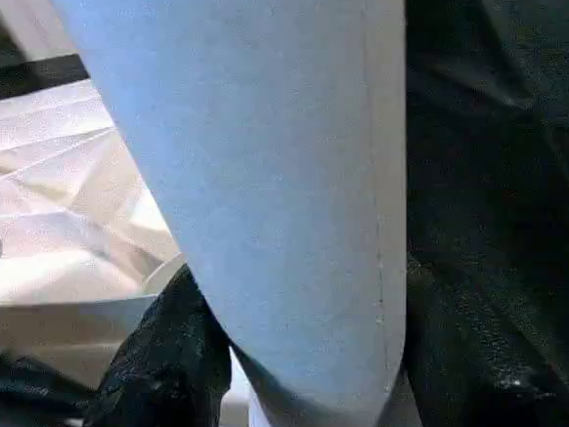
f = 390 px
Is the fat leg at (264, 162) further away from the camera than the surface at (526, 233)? No
